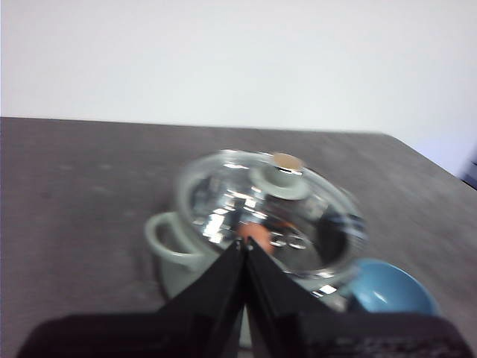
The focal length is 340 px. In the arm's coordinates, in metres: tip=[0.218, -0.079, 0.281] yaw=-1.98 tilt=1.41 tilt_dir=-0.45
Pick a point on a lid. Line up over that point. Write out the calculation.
Lid: at (234, 193)
Going straight down, the gripper lands: below the image
Error right in the image ≈ 0.023 m
Error up in the image ≈ 0.291 m
Image right, in the arm's axes = (cos(yaw), sin(yaw)) = (cos(-1.98), sin(-1.98)) = (-0.398, -0.917)
Image up, in the arm's axes = (-sin(yaw), cos(yaw)) = (0.917, -0.398)
Move = error right · image right + error up · image up = 0.023 · (-0.398, -0.917) + 0.291 · (0.917, -0.398) = (0.258, -0.137) m
New position = tip + move = (0.218, -0.079) + (0.258, -0.137) = (0.476, -0.216) m
Length of the move = √(0.258² + (-0.137)²) = 0.292 m
Lined up to begin with (within 0.02 m)? 0.292 ≥ 0.02, so no
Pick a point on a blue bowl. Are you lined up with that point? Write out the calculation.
Blue bowl: at (383, 289)
Going straight down, the gripper lands: below the image
Error right in the image ≈ 0.263 m
Error up in the image ≈ 0.246 m
Image right, in the arm's axes = (cos(yaw), sin(yaw)) = (cos(-1.98), sin(-1.98)) = (-0.398, -0.917)
Image up, in the arm's axes = (-sin(yaw), cos(yaw)) = (0.917, -0.398)
Move = error right · image right + error up · image up = 0.263 · (-0.398, -0.917) + 0.246 · (0.917, -0.398) = (0.121, -0.339) m
New position = tip + move = (0.218, -0.079) + (0.121, -0.339) = (0.339, -0.418) m
Length of the move = √(0.121² + (-0.339)²) = 0.360 m
Lined up (within 0.02 m)? 0.360 ≥ 0.02, so no
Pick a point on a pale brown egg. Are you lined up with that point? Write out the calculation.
Pale brown egg: at (252, 227)
Going straight down, the gripper lands: below the image
Error right in the image ≈ 0.053 m
Error up in the image ≈ 0.253 m
Image right, in the arm's axes = (cos(yaw), sin(yaw)) = (cos(-1.98), sin(-1.98)) = (-0.398, -0.917)
Image up, in the arm's axes = (-sin(yaw), cos(yaw)) = (0.917, -0.398)
Move = error right · image right + error up · image up = 0.053 · (-0.398, -0.917) + 0.253 · (0.917, -0.398) = (0.211, -0.149) m
New position = tip + move = (0.218, -0.079) + (0.211, -0.149) = (0.429, -0.228) m
Length of the move = √(0.211² + (-0.149)²) = 0.258 m
Lined up (within 0.02 m)? 0.258 ≥ 0.02, so no
